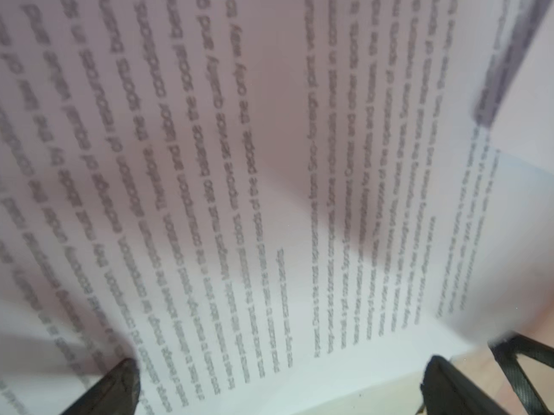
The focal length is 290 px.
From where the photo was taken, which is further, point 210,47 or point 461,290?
point 461,290

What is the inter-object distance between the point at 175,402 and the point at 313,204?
0.300 feet

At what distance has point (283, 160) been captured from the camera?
8.6 cm

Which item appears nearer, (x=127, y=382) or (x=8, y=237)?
(x=8, y=237)

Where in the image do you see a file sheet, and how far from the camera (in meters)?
(220, 140), 0.077 meters

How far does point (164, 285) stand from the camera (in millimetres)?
89

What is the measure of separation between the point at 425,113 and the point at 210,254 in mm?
82

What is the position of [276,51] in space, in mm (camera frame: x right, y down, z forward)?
(0, -37, 73)

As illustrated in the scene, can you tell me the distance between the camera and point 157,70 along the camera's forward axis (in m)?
0.07

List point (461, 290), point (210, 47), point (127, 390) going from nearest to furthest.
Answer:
point (210, 47), point (127, 390), point (461, 290)

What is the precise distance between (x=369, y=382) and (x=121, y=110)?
0.17 m

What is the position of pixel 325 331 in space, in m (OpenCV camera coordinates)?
(0.022, 0.052, 0.126)

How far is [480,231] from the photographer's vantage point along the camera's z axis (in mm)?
130

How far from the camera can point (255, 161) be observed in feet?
0.27

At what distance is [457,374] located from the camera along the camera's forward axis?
3.17 inches

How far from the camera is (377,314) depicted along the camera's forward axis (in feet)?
0.44

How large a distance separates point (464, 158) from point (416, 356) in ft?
0.37

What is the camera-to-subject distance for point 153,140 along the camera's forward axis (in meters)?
0.07
